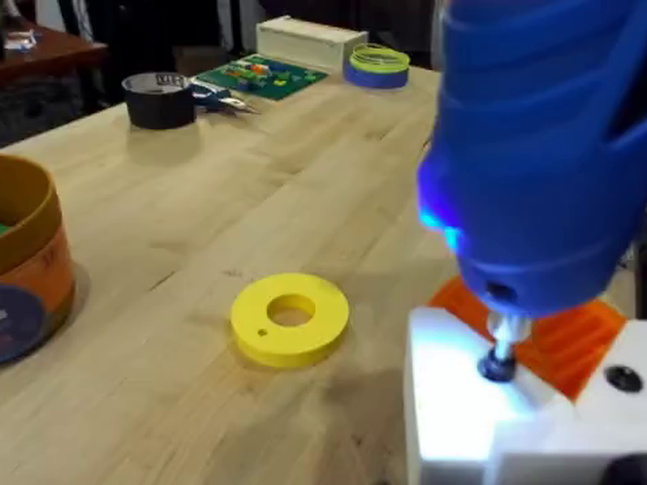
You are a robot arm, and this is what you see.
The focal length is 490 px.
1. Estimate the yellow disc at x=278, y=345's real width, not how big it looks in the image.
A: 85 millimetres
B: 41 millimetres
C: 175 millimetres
A
